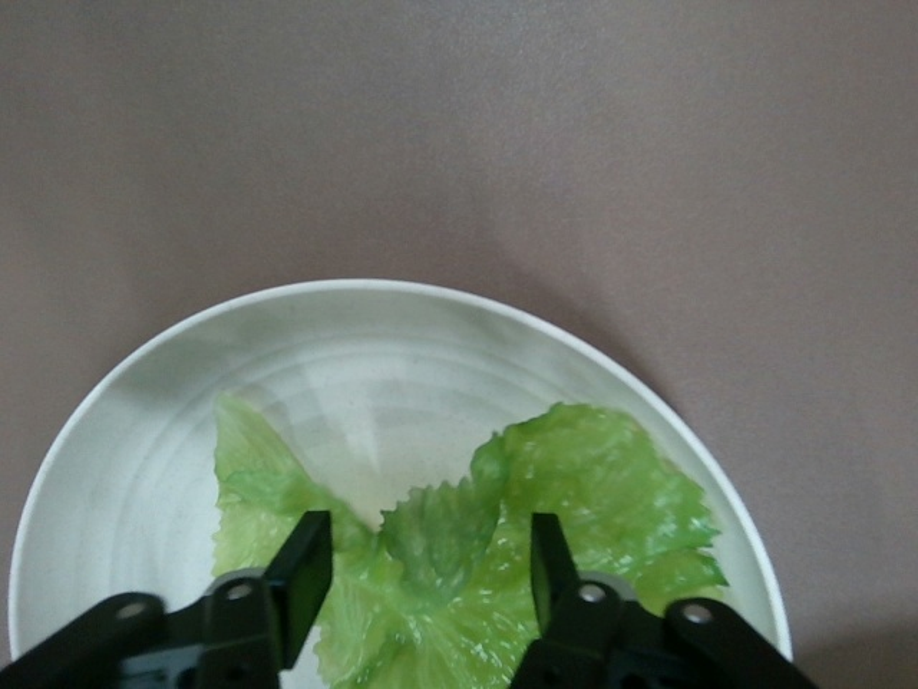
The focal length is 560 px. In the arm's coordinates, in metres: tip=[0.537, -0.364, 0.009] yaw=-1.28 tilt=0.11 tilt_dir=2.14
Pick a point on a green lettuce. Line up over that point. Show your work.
Green lettuce: pixel (474, 567)
Going straight down, the gripper lands at: (428, 561)
Offset right in the picture ≈ 0.014 m
Offset up in the picture ≈ 0.000 m
Picture right, in the arm's axes = (cos(yaw), sin(yaw)) = (cos(-1.28), sin(-1.28)) = (0.287, -0.958)
Picture up, in the arm's axes = (-sin(yaw), cos(yaw)) = (0.958, 0.287)
Move = offset right * picture right + offset up * picture up = 0.014 * (0.287, -0.958) + 0.000 * (0.958, 0.287) = (0.004, -0.013) m
Goal = tip + move = (0.537, -0.364) + (0.004, -0.013) = (0.541, -0.377) m
Distance to move = sqrt(0.004^2 + (-0.013)^2) = 0.014 m
Lined up to begin with (within 0.02 m)? 0.014 < 0.02, so yes
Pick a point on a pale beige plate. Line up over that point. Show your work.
Pale beige plate: pixel (158, 431)
Going straight down, the gripper lands at: (428, 561)
Offset right in the picture ≈ -0.080 m
Offset up in the picture ≈ 0.040 m
Picture right, in the arm's axes = (cos(yaw), sin(yaw)) = (cos(-1.28), sin(-1.28)) = (0.287, -0.958)
Picture up, in the arm's axes = (-sin(yaw), cos(yaw)) = (0.958, 0.287)
Move = offset right * picture right + offset up * picture up = -0.080 * (0.287, -0.958) + 0.040 * (0.958, 0.287) = (0.015, 0.088) m
Goal = tip + move = (0.537, -0.364) + (0.015, 0.088) = (0.552, -0.276) m
Distance to move = sqrt(0.015^2 + 0.088^2) = 0.089 m
Lined up to begin with (within 0.02 m)? 0.089 >= 0.02, so no
